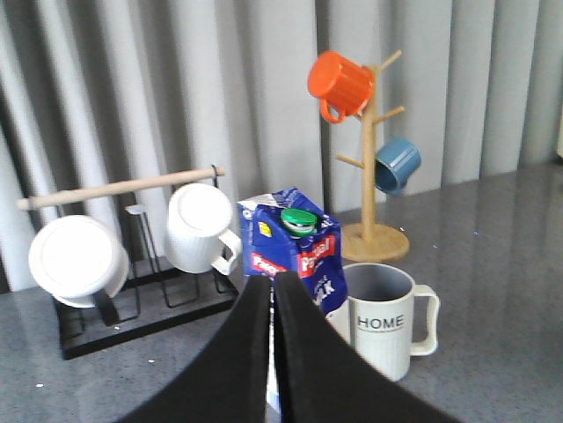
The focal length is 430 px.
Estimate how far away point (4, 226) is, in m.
0.602
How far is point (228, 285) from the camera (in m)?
0.601
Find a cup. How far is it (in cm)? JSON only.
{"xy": [382, 291], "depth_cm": 47.5}
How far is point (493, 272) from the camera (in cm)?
61.2
